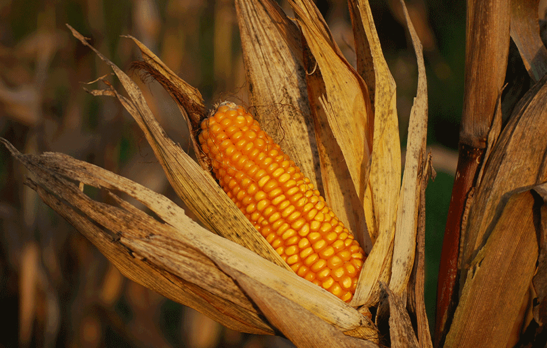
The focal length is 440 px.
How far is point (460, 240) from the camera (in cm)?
26.3
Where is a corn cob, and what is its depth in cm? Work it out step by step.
Pixel: (280, 201)
Endpoints: (211, 116), (353, 293)
Apparent size = √((353 - 211)² + (293 - 116)²) = 227 px
Actual size ≈ 14.6 cm
Depth = focal length · actual size / apparent size = 440 · 14.6 / 227 = 28.3 cm
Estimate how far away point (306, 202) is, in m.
0.278
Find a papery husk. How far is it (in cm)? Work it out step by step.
Pixel: (188, 171)
Endpoints: (68, 25), (285, 268)
Apparent size = √((285 - 68)² + (268 - 25)²) = 326 px
Actual size ≈ 21.2 cm
Depth = focal length · actual size / apparent size = 440 · 21.2 / 326 = 28.6 cm
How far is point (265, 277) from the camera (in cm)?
25.4
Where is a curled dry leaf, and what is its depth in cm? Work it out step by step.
Pixel: (177, 251)
Endpoints: (2, 140), (372, 337)
Apparent size = √((372 - 2)² + (337 - 140)²) = 419 px
Actual size ≈ 24.8 cm
Depth = focal length · actual size / apparent size = 440 · 24.8 / 419 = 26.0 cm
